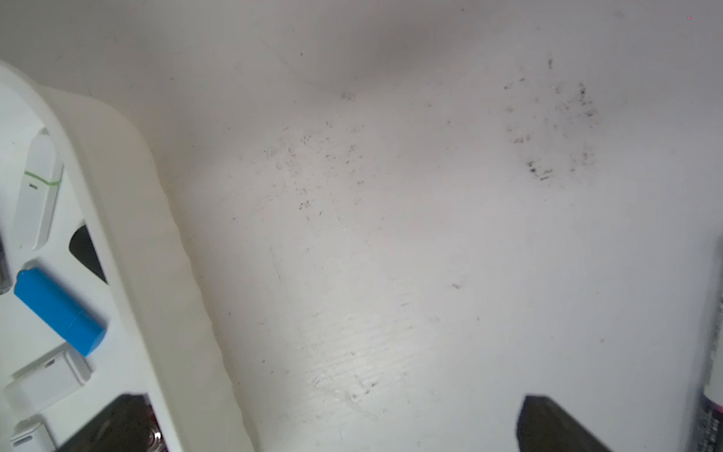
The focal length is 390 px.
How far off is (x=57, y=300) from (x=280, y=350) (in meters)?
0.12

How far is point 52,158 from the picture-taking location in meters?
0.18

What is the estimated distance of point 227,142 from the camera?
0.586 feet

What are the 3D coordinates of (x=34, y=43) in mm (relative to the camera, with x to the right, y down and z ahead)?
(-162, -84, 172)

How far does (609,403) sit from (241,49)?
0.23 m

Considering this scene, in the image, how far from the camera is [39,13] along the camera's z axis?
16.9cm

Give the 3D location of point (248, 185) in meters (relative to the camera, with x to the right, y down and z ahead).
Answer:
(-0.055, -0.019, 0.183)

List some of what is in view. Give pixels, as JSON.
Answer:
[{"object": "storage box", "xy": [126, 222]}]

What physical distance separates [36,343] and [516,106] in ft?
0.89

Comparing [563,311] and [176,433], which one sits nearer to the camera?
[176,433]

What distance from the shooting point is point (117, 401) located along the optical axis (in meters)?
0.09

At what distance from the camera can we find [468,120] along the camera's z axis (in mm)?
174

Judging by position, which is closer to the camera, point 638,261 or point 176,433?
point 176,433

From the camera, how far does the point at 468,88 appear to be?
17.1cm

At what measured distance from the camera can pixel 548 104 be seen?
0.17 m

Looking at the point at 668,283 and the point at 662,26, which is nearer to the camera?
the point at 662,26

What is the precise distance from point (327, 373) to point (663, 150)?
0.570 ft

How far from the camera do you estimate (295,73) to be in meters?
0.17
